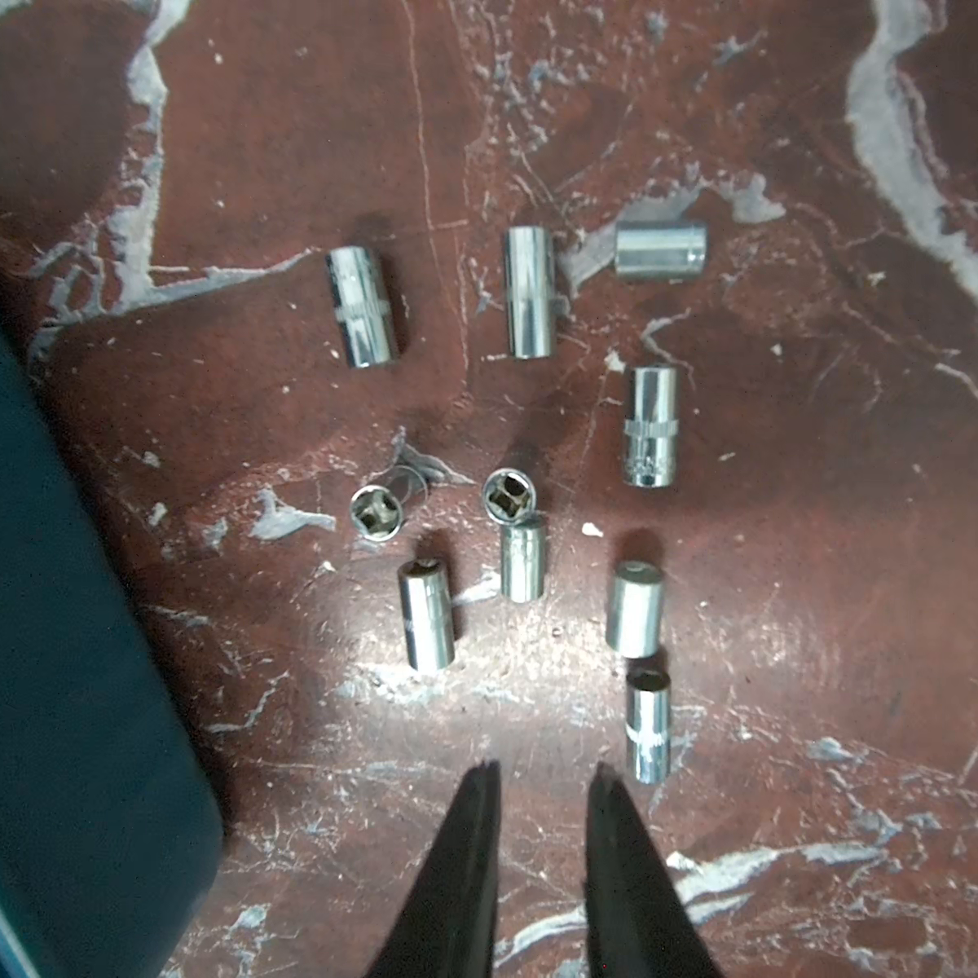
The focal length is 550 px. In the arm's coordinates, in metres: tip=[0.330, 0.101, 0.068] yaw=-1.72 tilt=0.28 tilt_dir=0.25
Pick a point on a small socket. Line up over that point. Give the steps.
Small socket: at (510, 491)
Where the gripper would land: (565, 631)
Offset right in the picture ≈ -0.011 m
Offset up in the picture ≈ 0.042 m
Picture right, in the arm's axes = (cos(yaw), sin(yaw)) = (cos(-1.72), sin(-1.72)) = (-0.149, -0.989)
Picture up, in the arm's axes = (-sin(yaw), cos(yaw)) = (0.989, -0.149)
Move = offset right × picture right + offset up × picture up = -0.011 × (-0.149, -0.989) + 0.042 × (0.989, -0.149) = (0.043, 0.005) m
Target = tip + move = (0.330, 0.101) + (0.043, 0.005) = (0.373, 0.106) m
Length of the move = √(0.043² + 0.005²) = 0.043 m
Already lined up (within 0.02 m)? 0.043 ≥ 0.02, so no
